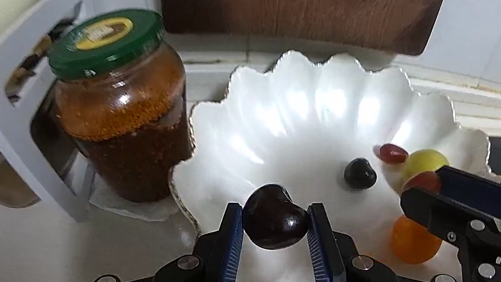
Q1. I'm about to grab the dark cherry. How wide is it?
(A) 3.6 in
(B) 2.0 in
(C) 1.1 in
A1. C

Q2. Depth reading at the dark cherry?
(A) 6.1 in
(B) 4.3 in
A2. B

